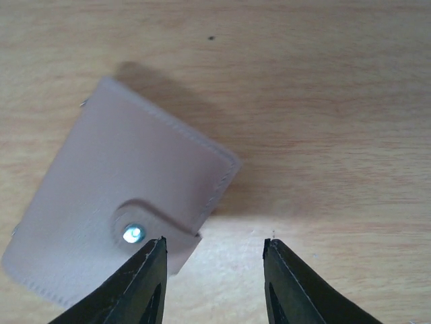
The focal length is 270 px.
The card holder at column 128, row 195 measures 0.078 metres across.
